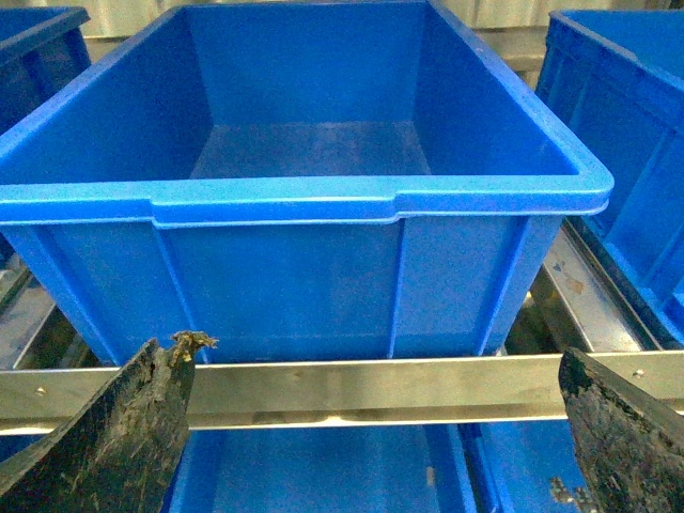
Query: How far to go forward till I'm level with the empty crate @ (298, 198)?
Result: 11.5 centimeters
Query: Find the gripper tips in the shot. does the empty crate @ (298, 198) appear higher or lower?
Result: Higher
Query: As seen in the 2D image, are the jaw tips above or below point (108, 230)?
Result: Below
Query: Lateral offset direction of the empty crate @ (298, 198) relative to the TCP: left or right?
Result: Left
